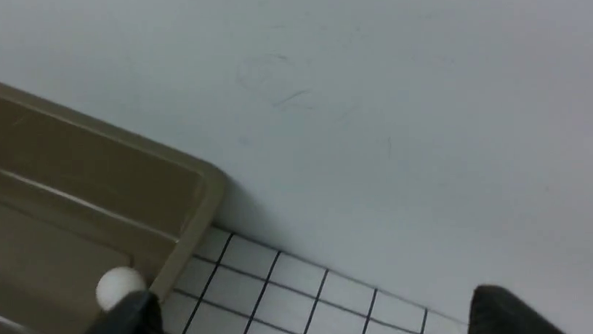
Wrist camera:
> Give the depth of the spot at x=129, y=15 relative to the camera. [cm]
46.7 cm
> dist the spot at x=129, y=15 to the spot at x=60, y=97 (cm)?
14.9 cm
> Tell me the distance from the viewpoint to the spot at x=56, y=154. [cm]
58.8 cm
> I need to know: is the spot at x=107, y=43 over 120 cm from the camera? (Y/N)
N
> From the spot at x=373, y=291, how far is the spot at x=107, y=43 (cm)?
31.7 cm
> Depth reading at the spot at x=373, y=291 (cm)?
60.7 cm
